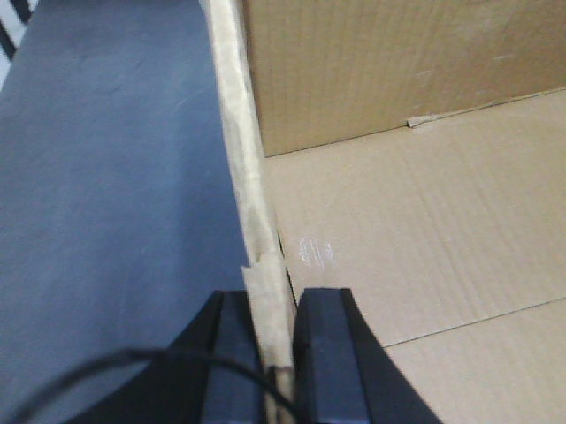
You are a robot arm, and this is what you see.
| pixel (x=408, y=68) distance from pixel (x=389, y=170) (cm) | 8 |
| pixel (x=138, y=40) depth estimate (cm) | 73 |
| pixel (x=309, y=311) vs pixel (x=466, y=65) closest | pixel (x=309, y=311) |
